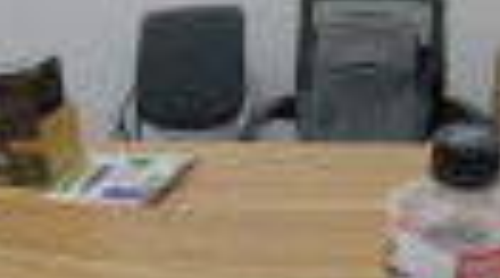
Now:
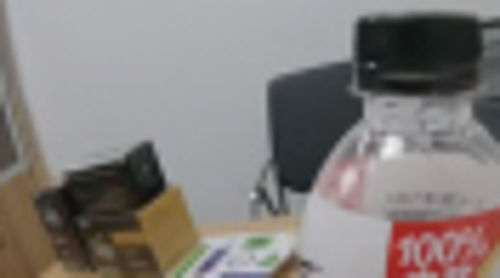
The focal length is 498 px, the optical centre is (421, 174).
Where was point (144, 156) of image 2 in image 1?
[51, 69]
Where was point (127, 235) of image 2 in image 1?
[26, 144]
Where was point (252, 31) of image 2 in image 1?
out of view
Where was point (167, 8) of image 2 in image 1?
out of view
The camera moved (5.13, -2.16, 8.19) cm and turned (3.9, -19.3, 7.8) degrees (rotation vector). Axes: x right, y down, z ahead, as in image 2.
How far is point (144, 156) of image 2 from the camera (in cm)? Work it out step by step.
In image 1: (51, 69)
Lens distortion: too large to triangulate
Depth: about 56.6 cm
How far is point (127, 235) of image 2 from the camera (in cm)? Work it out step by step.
In image 1: (26, 144)
Lens distortion: too large to triangulate
Depth: about 56.0 cm
